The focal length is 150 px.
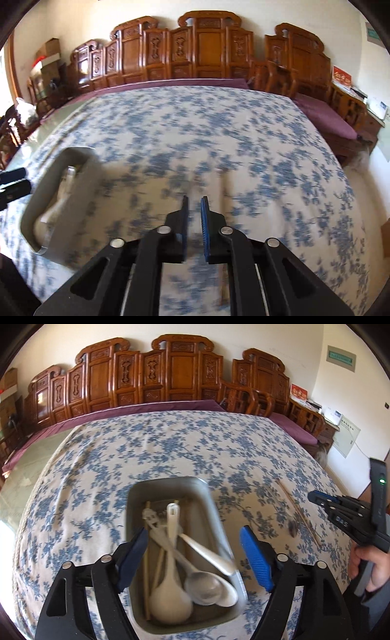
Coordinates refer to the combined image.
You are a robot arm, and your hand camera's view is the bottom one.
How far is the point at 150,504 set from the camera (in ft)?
0.83

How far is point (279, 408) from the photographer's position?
1244mm

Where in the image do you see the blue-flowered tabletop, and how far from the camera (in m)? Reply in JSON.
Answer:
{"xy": [97, 470], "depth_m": 0.305}

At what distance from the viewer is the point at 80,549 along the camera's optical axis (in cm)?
18.0

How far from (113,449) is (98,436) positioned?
5.49 inches

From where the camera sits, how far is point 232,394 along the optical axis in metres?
0.89

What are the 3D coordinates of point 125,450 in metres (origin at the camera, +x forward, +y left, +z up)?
(0.364, 0.188, 0.107)

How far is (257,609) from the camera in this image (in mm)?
149

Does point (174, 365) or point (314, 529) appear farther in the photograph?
point (174, 365)

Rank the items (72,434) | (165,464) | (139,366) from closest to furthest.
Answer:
(165,464) → (72,434) → (139,366)

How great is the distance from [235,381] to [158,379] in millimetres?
678

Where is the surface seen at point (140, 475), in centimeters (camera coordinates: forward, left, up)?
(30.6, 11.6, 3.0)

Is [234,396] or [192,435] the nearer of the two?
[192,435]

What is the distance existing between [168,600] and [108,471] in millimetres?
296

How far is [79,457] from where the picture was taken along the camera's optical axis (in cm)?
32.7

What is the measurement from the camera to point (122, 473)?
30.4cm

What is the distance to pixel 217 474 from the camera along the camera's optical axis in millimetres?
329

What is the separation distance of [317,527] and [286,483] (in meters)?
0.14
